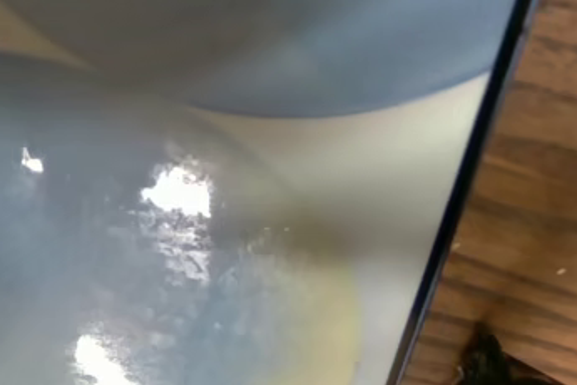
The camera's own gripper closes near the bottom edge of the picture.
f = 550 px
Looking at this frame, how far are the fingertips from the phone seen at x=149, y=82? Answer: 5.6 cm
